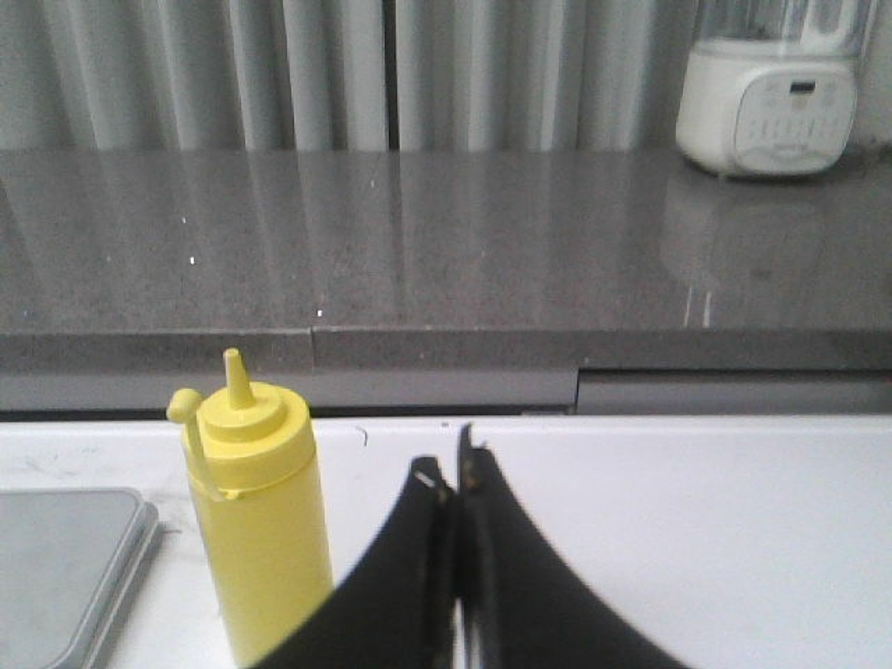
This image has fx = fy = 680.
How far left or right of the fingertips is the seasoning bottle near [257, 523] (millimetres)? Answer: It comes to 92 mm left.
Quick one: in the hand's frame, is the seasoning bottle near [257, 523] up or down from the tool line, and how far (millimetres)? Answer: You'd move 135 mm down.
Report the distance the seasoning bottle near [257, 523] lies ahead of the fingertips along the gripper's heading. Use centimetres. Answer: Approx. 17.4 cm.
